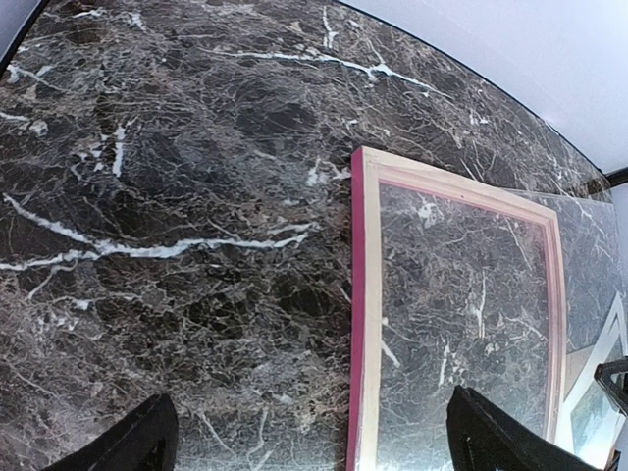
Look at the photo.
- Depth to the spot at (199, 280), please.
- Maybe 21.4cm.
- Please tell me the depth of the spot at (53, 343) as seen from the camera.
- That's 16.6cm.
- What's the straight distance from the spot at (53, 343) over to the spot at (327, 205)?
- Somewhere around 22.3cm.
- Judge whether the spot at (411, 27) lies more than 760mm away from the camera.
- no
